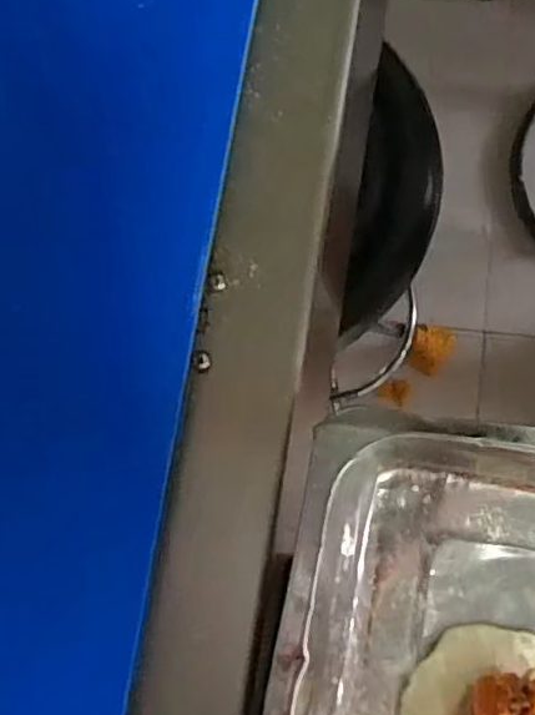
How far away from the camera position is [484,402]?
1.060 metres

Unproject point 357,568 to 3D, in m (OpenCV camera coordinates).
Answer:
(0.043, 0.097, 0.332)

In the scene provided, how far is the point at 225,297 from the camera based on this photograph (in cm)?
35.2

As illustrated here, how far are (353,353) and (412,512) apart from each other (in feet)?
2.642

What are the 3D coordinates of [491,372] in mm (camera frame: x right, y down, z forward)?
(345, 22, 1054)

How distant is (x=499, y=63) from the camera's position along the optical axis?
1097mm

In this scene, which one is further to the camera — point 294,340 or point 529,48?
point 529,48

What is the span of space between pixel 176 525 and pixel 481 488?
14.6 centimetres

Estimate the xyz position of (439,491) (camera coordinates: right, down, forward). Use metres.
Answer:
(0.084, 0.064, 0.338)

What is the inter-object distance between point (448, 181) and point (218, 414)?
88.7 cm

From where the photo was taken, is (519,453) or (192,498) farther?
(192,498)

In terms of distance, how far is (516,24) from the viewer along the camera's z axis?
1.118 metres

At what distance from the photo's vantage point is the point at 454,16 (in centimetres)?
115.3

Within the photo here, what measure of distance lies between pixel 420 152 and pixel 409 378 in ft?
1.951

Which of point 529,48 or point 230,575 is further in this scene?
point 529,48

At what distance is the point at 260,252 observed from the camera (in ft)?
1.159

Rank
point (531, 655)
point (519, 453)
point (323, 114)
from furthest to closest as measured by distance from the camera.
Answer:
point (323, 114) > point (531, 655) > point (519, 453)

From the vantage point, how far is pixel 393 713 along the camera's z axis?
0.332m

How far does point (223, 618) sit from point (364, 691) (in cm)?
7.5

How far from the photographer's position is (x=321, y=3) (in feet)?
1.183

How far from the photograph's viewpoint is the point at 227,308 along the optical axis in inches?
13.82

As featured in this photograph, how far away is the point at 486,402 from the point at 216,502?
80.7 cm

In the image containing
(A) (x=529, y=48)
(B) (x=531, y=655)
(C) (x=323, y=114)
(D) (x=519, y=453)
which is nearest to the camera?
(D) (x=519, y=453)
